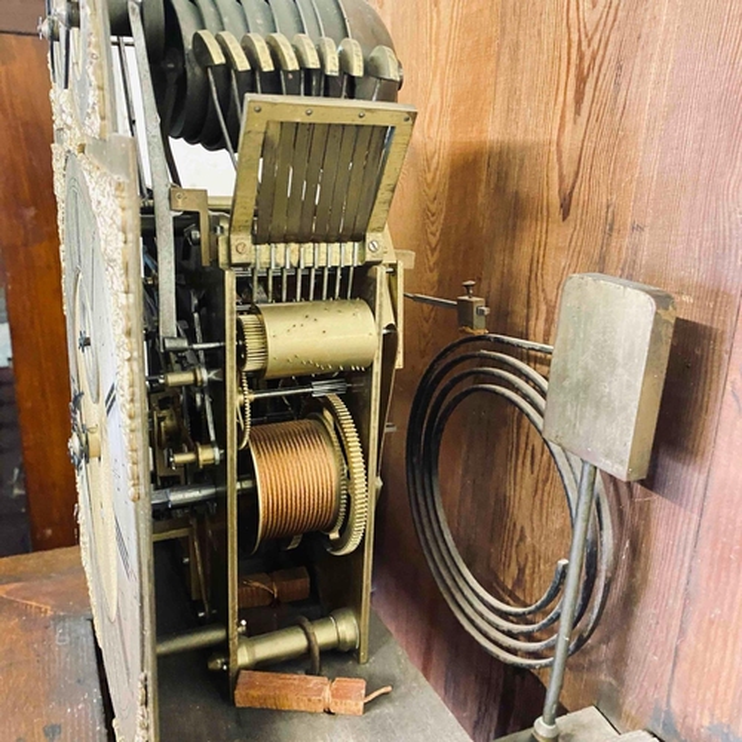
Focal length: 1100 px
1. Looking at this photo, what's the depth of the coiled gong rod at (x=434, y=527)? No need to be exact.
Depth: 63 centimetres.
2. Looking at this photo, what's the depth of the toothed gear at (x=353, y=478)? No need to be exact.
Depth: 56 centimetres.
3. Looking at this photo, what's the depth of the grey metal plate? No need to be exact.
Depth: 46 centimetres.
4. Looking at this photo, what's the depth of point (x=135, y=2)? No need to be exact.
Depth: 51 centimetres.
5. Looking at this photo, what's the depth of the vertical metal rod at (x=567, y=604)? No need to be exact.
Depth: 49 centimetres.
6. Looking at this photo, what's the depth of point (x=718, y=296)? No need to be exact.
Depth: 46 centimetres.
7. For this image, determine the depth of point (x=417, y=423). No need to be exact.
That's 63 centimetres.
